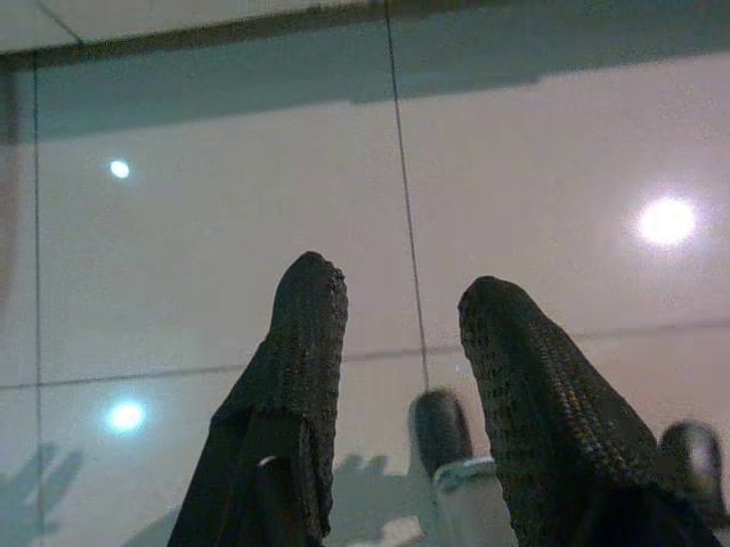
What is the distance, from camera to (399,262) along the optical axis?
0.643 metres

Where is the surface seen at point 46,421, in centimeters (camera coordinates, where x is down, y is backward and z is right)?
(20.9, -64.9, -45.3)

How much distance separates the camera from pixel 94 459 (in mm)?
644

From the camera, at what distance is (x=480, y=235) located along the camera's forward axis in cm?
64.2

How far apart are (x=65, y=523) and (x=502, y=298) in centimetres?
78.4

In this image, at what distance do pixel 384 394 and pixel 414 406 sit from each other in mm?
43

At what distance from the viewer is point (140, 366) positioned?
652 millimetres

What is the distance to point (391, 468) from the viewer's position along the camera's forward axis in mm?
615

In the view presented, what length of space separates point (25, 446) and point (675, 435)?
0.873 m

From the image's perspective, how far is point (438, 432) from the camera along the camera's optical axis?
1.976 feet

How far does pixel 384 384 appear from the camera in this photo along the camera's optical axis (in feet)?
2.056

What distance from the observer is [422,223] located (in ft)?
2.125

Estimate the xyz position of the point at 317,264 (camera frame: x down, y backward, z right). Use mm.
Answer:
(-2, -101, -11)

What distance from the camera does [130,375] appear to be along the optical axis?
650 mm

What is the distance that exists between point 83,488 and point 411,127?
682mm

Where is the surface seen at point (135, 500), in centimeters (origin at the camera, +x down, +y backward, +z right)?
(31.5, -63.6, -32.1)

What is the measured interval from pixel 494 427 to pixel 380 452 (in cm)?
57.4

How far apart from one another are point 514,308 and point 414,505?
60.7 centimetres
